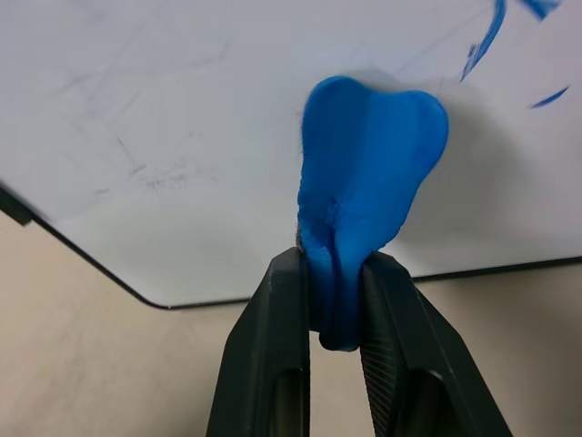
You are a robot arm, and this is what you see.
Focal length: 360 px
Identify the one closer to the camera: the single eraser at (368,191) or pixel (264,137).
The single eraser at (368,191), it seems.
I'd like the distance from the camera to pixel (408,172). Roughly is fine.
Looks like 9cm.
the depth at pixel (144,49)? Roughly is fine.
Roughly 9cm.
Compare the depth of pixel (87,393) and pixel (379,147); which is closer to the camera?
Pixel (379,147) is closest.
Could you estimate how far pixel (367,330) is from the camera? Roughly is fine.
Approximately 8cm.
